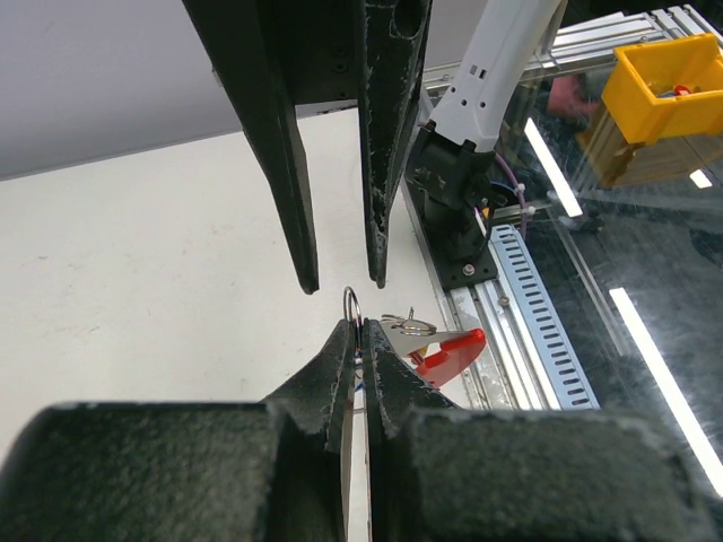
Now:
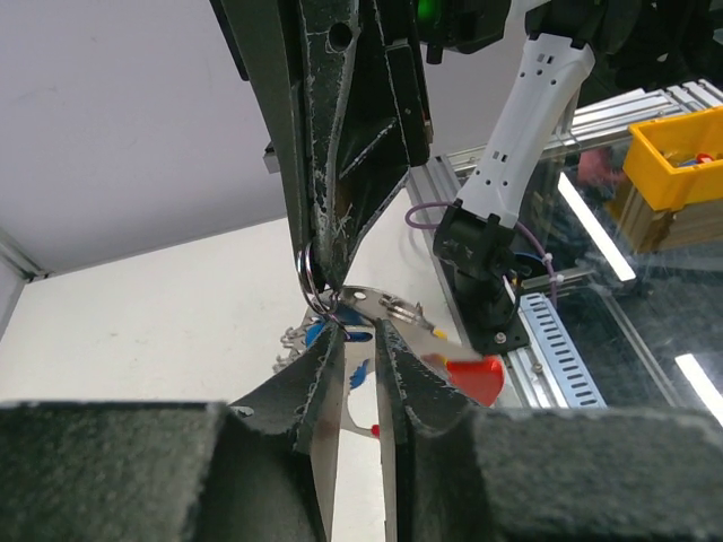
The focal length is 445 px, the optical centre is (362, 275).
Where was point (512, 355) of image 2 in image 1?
[479, 287]
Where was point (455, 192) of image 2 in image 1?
[428, 113]
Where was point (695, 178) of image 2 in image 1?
[675, 111]
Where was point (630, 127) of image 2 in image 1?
[616, 50]
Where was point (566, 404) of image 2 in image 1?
[530, 337]
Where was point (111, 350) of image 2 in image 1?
[40, 275]
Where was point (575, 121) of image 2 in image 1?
[557, 41]
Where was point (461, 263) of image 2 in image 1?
[433, 191]
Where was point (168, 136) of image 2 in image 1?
[95, 22]
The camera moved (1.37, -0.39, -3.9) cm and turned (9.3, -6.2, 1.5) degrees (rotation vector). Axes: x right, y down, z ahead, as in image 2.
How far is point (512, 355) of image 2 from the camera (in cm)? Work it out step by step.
Match in image 1: (479, 287)
Lens distortion: small
Without the rotation = (479, 287) rotated by (-9.3, 6.2, -1.5) degrees = (536, 358)
Disparity in x = 536 - 512 = 24 px
Pixels from centre = 536 - 362 = 174 px
Depth = (focal length · move right - pixels from centre · move ahead) / disparity = (445 · 1.37 - 174 · (-3.9)) / 24 = (609.65 - (-678.6)) / 24 = 1288.25 / 24 = 53.7 cm
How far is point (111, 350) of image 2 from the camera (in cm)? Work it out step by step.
Match in image 1: (40, 275)
Lens distortion: small
Without the rotation = (40, 275) rotated by (-9.3, 6.2, -1.5) degrees = (105, 353)
Disparity in x = 105 - 111 = -6 px, too small to triangulate
Depth by eye ≈ 65.3 cm
